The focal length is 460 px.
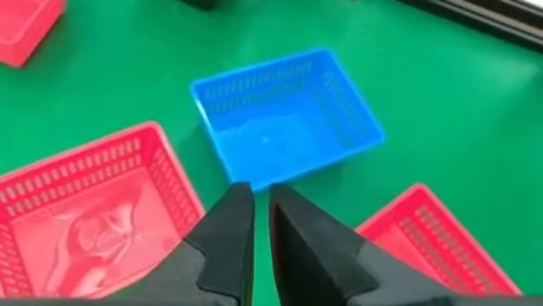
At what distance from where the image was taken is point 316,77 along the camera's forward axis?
47.2 centimetres

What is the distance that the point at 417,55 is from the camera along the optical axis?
0.560 metres

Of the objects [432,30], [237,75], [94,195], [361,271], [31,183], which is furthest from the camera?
[432,30]

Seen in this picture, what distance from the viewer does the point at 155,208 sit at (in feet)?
1.290

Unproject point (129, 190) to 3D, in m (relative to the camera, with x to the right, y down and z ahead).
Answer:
(-0.126, 0.033, 0.394)

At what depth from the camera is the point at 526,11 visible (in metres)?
0.624

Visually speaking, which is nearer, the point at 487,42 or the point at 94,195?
the point at 94,195

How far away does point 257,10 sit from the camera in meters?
0.531

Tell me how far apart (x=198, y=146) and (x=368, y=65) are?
0.748 ft

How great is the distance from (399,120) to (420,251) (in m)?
0.145

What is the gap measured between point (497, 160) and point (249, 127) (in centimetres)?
27.3

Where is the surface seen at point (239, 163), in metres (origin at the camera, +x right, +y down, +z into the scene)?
(-0.032, 0.010, 0.435)

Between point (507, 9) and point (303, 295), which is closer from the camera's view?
point (303, 295)

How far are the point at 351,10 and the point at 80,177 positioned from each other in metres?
0.382

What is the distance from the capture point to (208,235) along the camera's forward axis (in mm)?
75

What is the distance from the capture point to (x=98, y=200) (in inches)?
15.08

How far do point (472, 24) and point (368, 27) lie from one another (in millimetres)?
145

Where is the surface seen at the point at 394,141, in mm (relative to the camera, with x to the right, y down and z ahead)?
(128, -13, 495)

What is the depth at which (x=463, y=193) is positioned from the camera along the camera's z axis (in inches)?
19.19

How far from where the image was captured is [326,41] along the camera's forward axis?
0.535m

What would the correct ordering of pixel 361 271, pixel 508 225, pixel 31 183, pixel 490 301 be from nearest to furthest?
pixel 490 301 < pixel 361 271 < pixel 31 183 < pixel 508 225

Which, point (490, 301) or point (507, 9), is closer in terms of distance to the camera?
point (490, 301)

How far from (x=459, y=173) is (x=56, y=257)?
0.398m
